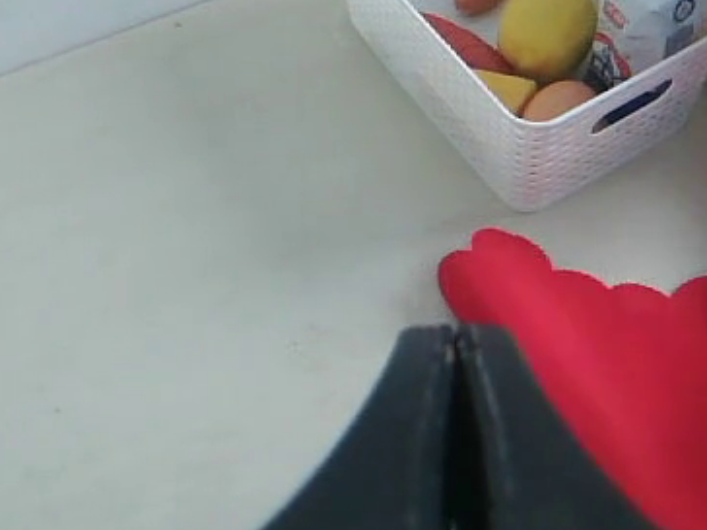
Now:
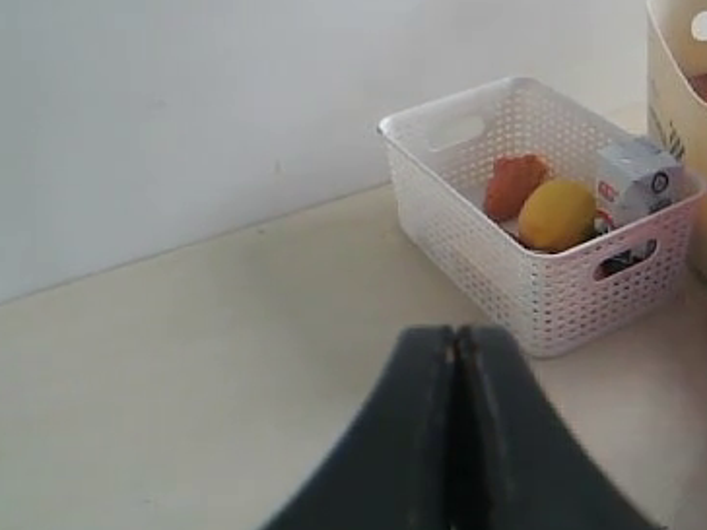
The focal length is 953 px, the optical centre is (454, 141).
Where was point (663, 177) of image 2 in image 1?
[688, 2]
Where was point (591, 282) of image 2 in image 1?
[588, 136]
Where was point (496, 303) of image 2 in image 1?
[469, 145]
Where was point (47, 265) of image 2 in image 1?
out of view
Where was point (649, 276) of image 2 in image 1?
[657, 114]
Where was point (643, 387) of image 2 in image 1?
[642, 253]
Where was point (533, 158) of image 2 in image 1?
out of view
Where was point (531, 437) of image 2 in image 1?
on the gripper
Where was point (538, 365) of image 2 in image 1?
[519, 222]
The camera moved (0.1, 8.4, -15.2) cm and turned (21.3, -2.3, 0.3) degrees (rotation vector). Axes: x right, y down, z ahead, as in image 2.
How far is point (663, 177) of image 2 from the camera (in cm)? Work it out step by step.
Match in image 1: (688, 2)
Lens distortion: small
With the camera's turn undone = (688, 2) rotated by (-21.3, 2.3, -0.3) degrees = (734, 360)
Parallax in y = 360 - 177 = 183 px
Pixels from centre = 360 - 141 = 219 px
Depth = (focal length * move down - pixels from centre * move ahead) / parallax = (953 * 8.4 - 219 * (-15.2)) / 183 = (8005.2 - (-3328.8)) / 183 = 11334 / 183 = 61.9 cm
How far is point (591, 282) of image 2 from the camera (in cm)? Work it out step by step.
Match in image 1: (588, 136)
Lens distortion: small
With the camera's turn undone = (588, 136) rotated by (-21.3, 2.3, -0.3) degrees = (640, 507)
Parallax in y = 507 - 282 = 225 px
Pixels from centre = 507 - 141 = 366 px
Depth = (focal length * move down - pixels from centre * move ahead) / parallax = (953 * 8.4 - 366 * (-15.2)) / 225 = (8005.2 - (-5563.2)) / 225 = 13568.4 / 225 = 60.3 cm
